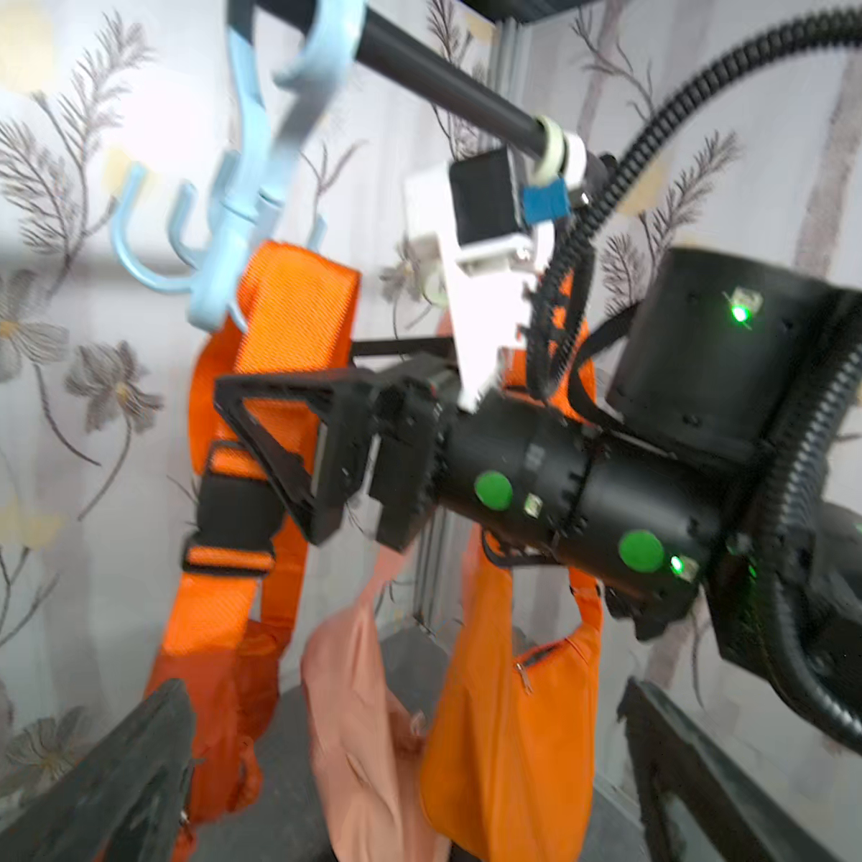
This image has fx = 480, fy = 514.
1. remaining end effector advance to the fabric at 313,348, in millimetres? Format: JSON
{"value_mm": 129}
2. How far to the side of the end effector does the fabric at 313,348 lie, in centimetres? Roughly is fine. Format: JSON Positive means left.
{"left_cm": 4}
